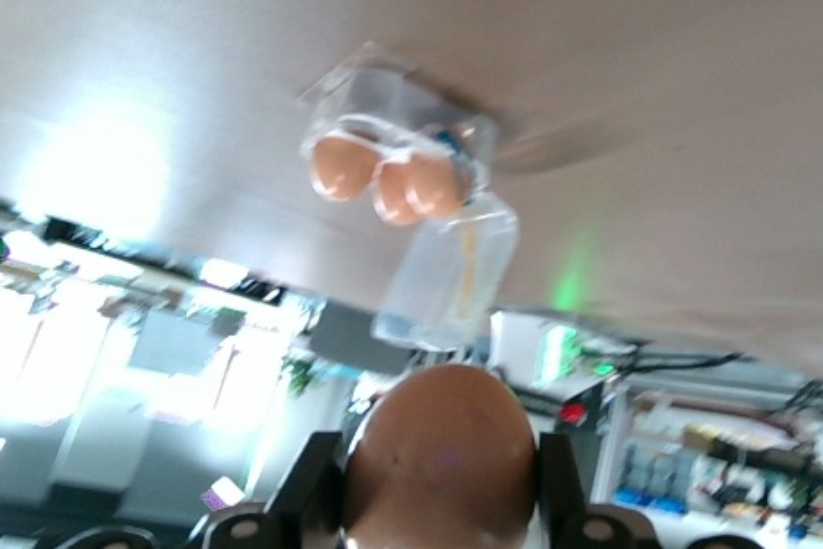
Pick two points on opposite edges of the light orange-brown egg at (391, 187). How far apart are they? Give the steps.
Physical size ≈ 4.2 cm
Edge pixels: (385, 162), (400, 225)
Size in pixels = √((400 - 385)² + (225 - 162)²) = 65 px
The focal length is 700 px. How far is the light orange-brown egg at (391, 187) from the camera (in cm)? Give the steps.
Distance = focal length · physical size / size in pixels = 700 · 4.2 / 65 = 45.2 cm
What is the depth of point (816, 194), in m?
0.400
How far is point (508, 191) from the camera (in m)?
0.541
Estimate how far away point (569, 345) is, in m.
1.100
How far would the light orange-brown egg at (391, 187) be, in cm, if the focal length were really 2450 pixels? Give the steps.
Distance = focal length · physical size / size in pixels = 2450 · 4.2 / 65 = 158.3 cm
